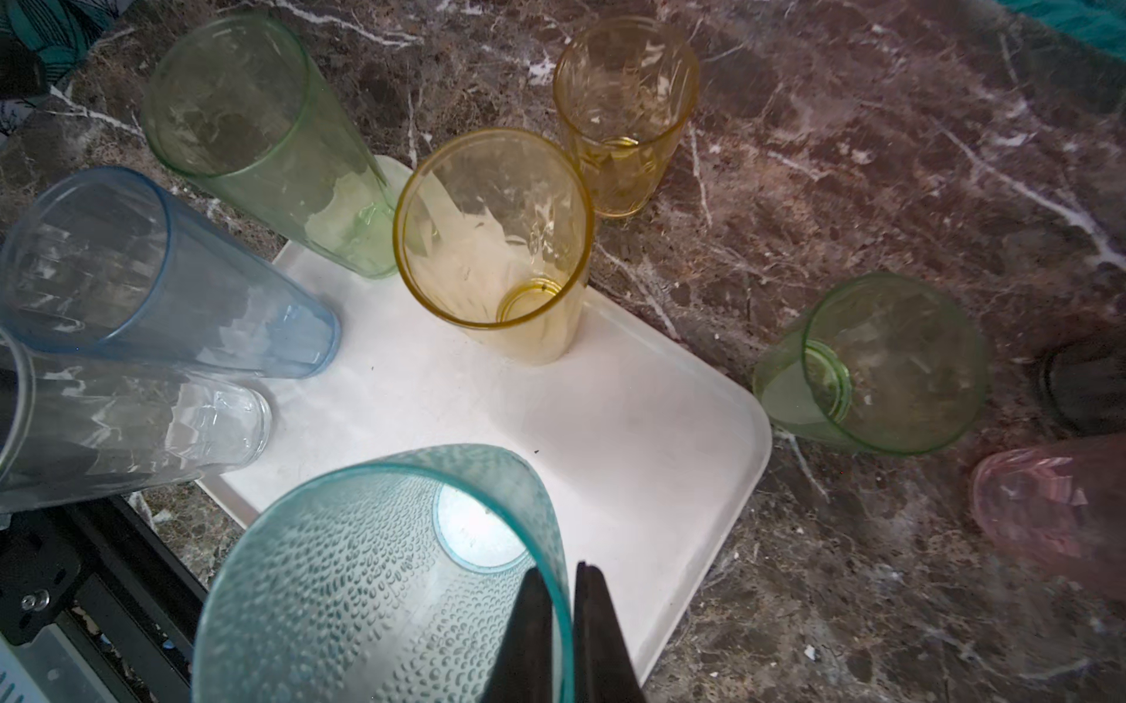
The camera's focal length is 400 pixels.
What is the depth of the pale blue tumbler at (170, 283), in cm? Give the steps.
Physical size ~ 7.4 cm
Edge pixels: (161, 364), (181, 201)
Size in the image = sqrt((181 - 161)**2 + (364 - 201)**2) = 164 px
Depth = focal length * physical size / size in the image = 400 * 7.4 / 164 = 18.0 cm
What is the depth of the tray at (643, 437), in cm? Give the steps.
Physical size ~ 31.0 cm
Edge pixels: (324, 371), (730, 528)
Size in the image = sqrt((730 - 324)**2 + (528 - 371)**2) = 435 px
Depth = focal length * physical size / size in the image = 400 * 31.0 / 435 = 28.5 cm
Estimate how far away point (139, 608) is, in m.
0.289
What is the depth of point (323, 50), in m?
0.366
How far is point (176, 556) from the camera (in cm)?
29.3
